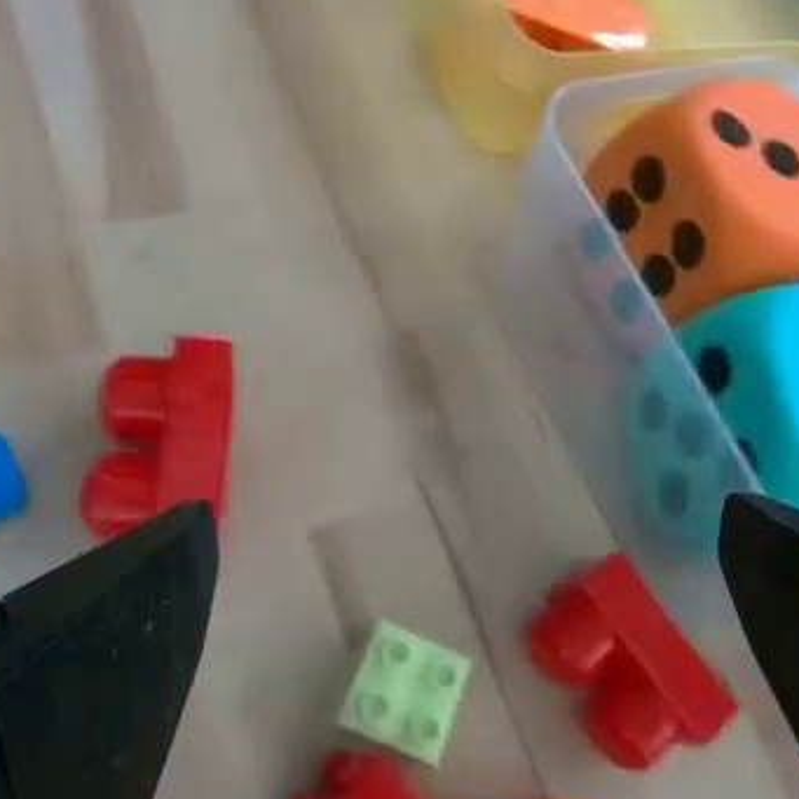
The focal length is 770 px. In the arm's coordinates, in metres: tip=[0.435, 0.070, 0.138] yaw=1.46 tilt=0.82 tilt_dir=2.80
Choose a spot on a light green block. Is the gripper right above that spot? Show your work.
Light green block: at (401, 704)
Going straight down, the gripper lands at: (339, 661)
Gap right in the image ≈ 0.016 m
Gap up in the image ≈ -0.013 m
Image right, in the arm's axes = (cos(yaw), sin(yaw)) = (cos(1.46), sin(1.46)) = (0.111, 0.994)
Image up, in the arm's axes = (-sin(yaw), cos(yaw)) = (-0.994, 0.111)
Move = gap right · image right + gap up · image up = 0.016 · (0.111, 0.994) + (-0.013) · (-0.994, 0.111) = (0.015, 0.014) m
New position = tip + move = (0.435, 0.070) + (0.015, 0.014) = (0.450, 0.084) m
Length of the move = √(0.015² + 0.014²) = 0.021 m
Lined up (within 0.02 m)? 0.021 ≥ 0.02, so no
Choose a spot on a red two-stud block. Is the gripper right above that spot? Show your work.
Red two-stud block: at (610, 647)
Going straight down, the gripper lands at: (339, 661)
Gap right in the image ≈ 0.084 m
Gap up in the image ≈ 0.004 m
Image right, in the arm's axes = (cos(yaw), sin(yaw)) = (cos(1.46), sin(1.46)) = (0.111, 0.994)
Image up, in the arm's axes = (-sin(yaw), cos(yaw)) = (-0.994, 0.111)
Move = gap right · image right + gap up · image up = 0.084 · (0.111, 0.994) + 0.004 · (-0.994, 0.111) = (0.005, 0.084) m
New position = tip + move = (0.435, 0.070) + (0.005, 0.084) = (0.440, 0.154) m
Length of the move = √(0.005² + 0.084²) = 0.084 m
Lined up (within 0.02 m)? 0.084 ≥ 0.02, so no
